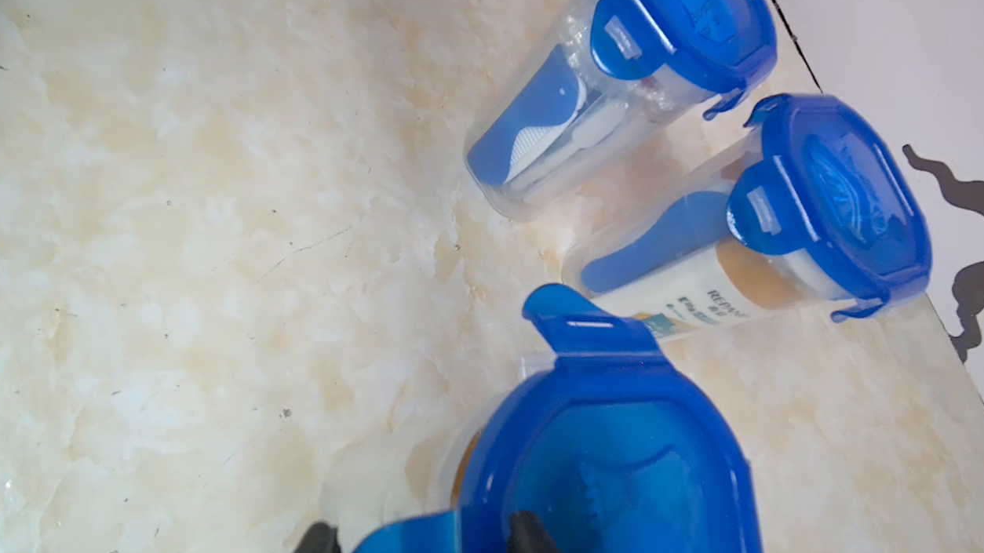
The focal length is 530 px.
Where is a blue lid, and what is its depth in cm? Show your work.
Pixel: (822, 198)
Edge pixels: (762, 146), (927, 283)
Span in pixels = √((927 − 762)² + (283 − 146)²) = 214 px
Real span ≈ 8.6 cm
Distance from the camera = focal length × real span / span in pixels = 530 × 8.6 / 214 = 21.3 cm
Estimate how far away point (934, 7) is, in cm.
48.7
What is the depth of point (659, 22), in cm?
19.8
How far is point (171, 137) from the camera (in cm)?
26.0
